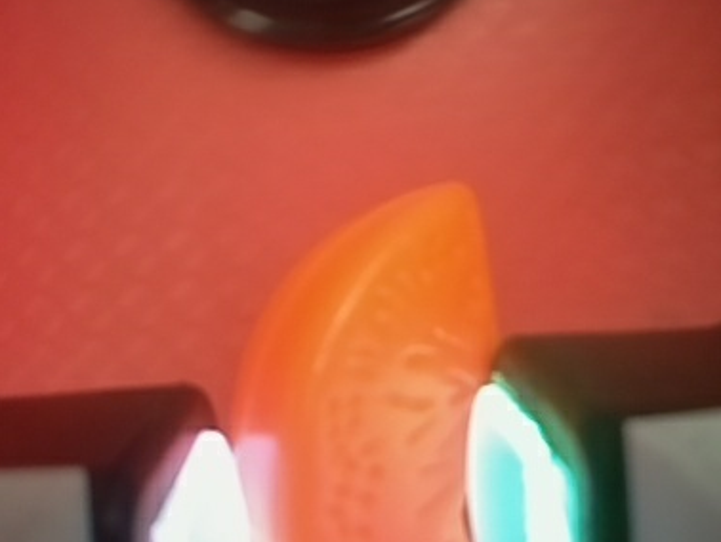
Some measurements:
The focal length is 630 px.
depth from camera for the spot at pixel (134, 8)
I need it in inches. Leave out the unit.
5.6
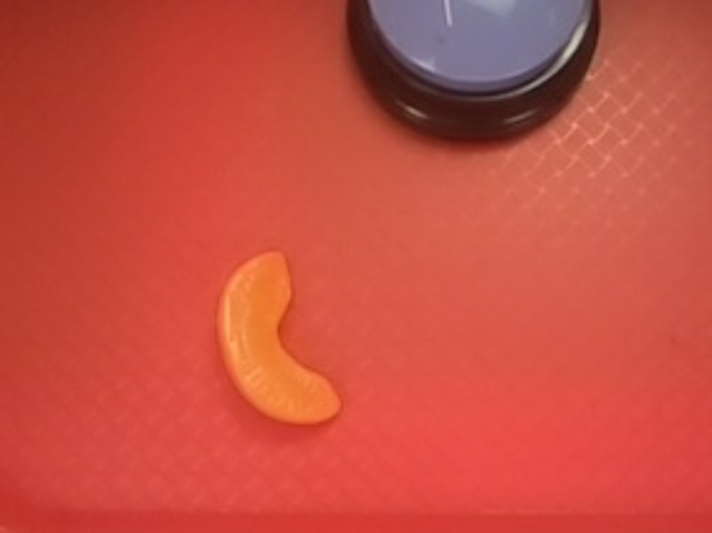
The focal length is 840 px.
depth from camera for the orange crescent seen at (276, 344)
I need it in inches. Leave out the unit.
11.4
